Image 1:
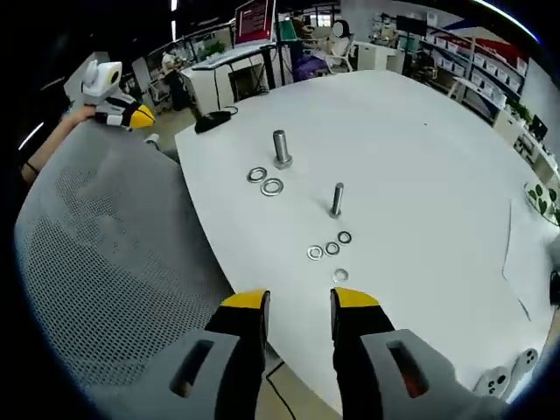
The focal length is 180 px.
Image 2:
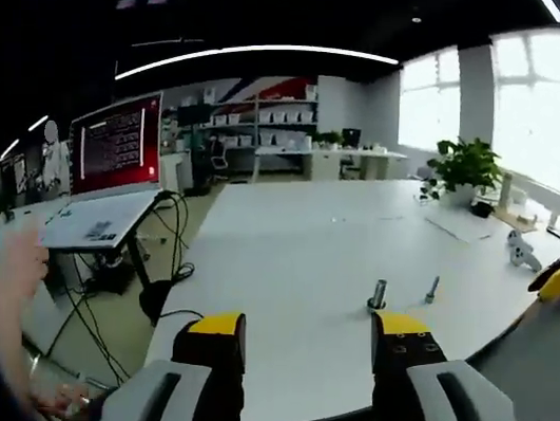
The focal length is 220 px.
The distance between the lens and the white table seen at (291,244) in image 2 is 60.9 centimetres.
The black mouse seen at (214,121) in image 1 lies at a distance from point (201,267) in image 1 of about 39.4 centimetres.
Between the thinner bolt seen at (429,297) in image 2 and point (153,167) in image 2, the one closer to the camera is the thinner bolt seen at (429,297) in image 2.
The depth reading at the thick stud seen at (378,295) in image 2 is 33.6 centimetres.
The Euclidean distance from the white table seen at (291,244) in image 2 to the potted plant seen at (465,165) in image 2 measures 89.3 centimetres.
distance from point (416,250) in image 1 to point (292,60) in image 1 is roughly 288.3 centimetres
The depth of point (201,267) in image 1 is 24.5 centimetres.
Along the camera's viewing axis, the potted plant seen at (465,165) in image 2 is 75.8 centimetres out.
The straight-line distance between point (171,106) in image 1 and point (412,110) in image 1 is 493.1 centimetres.
